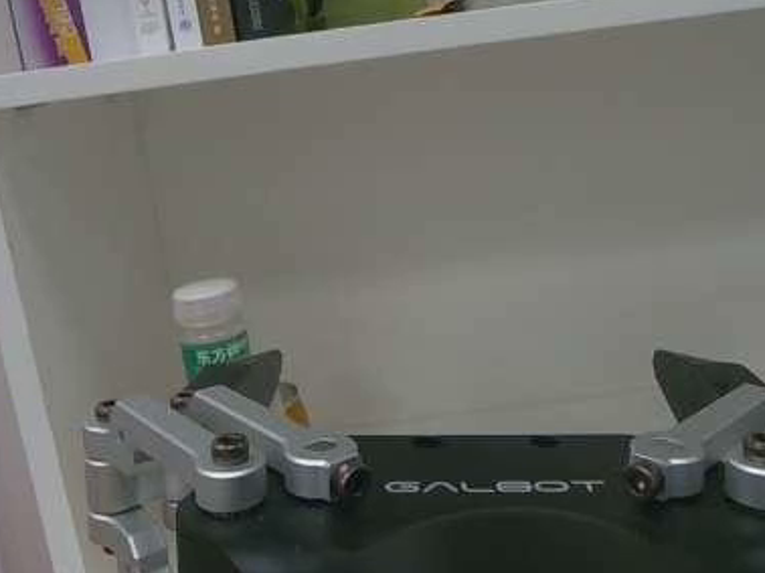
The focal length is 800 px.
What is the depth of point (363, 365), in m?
0.713
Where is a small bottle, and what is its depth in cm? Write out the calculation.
Pixel: (207, 304)
Opposite edges: (179, 333), (242, 321)
Size in pixels = sqrt((242 - 179)^2 + (333 - 321)^2) = 64 px
True size ≈ 3.8 cm
Distance from the camera = focal length * true size / size in pixels = 800 * 3.8 / 64 = 47.5 cm
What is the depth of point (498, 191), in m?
0.687
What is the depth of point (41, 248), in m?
0.483
